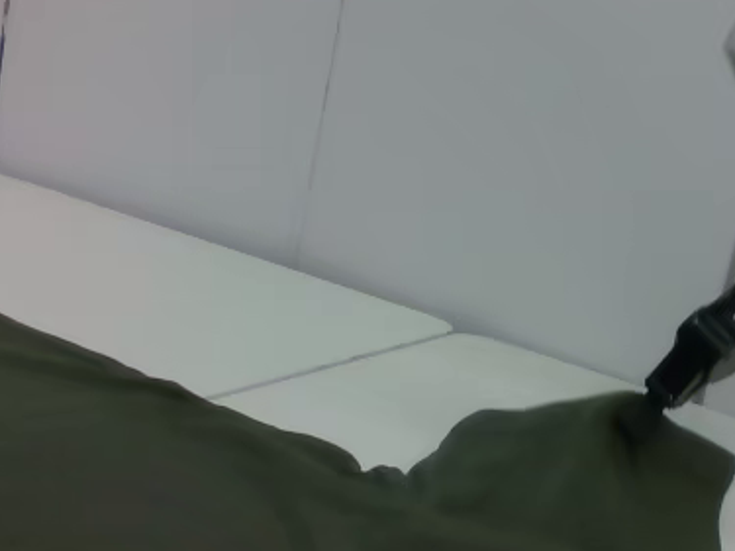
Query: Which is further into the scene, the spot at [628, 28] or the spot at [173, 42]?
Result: The spot at [173, 42]
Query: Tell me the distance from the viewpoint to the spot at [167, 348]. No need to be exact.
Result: Roughly 78 centimeters
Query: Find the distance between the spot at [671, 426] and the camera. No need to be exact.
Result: Roughly 75 centimeters
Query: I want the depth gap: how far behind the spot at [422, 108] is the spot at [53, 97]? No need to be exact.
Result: Roughly 20 centimeters
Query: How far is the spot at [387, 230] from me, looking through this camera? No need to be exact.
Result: Roughly 104 centimeters
